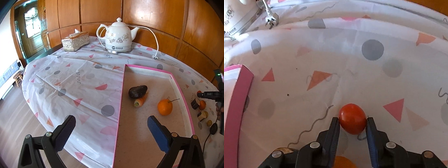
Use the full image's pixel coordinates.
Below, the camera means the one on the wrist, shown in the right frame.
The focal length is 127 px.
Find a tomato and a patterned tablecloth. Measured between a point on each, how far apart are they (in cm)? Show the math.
Tomato: at (352, 121), depth ≈ 11.1 cm
Patterned tablecloth: at (396, 87), depth ≈ 14.9 cm
Offset in the image plane ≈ 6.2 cm
Depth offset = 14.9 - 11.1 = 3.8 cm
Straight-line distance = sqrt(offset in the image plane^2 + depth offset^2) = sqrt(6.2^2 + 3.8^2) = 7.3 cm
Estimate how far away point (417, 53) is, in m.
0.155
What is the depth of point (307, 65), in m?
0.170
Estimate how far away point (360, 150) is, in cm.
12.1
